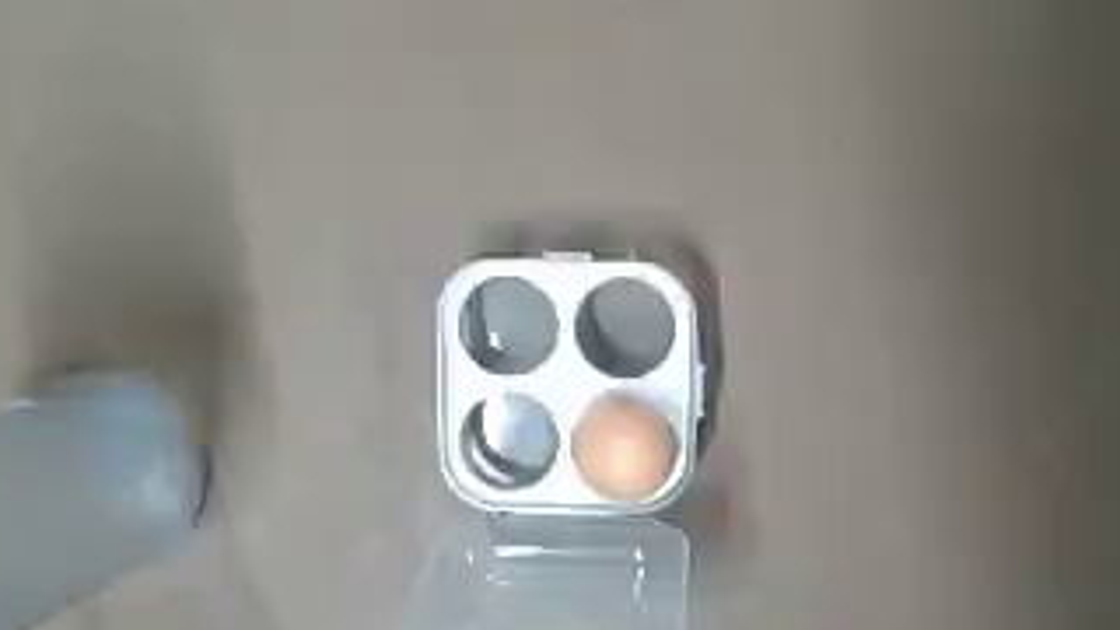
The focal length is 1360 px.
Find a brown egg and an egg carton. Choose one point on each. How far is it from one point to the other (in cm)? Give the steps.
Brown egg: pixel (621, 439), depth: about 53.7 cm
Egg carton: pixel (544, 334), depth: about 55.8 cm
Difference in the image plane: about 5.5 cm
Depth difference = 55.8 - 53.7 = 2.1 cm
Total distance = sqrt(difference in the image plane^2 + depth difference^2) = sqrt(5.5^2 + 2.1^2) = 5.9 cm
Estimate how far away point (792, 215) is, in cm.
55.7
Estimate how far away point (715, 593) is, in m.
0.591
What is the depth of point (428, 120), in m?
0.559
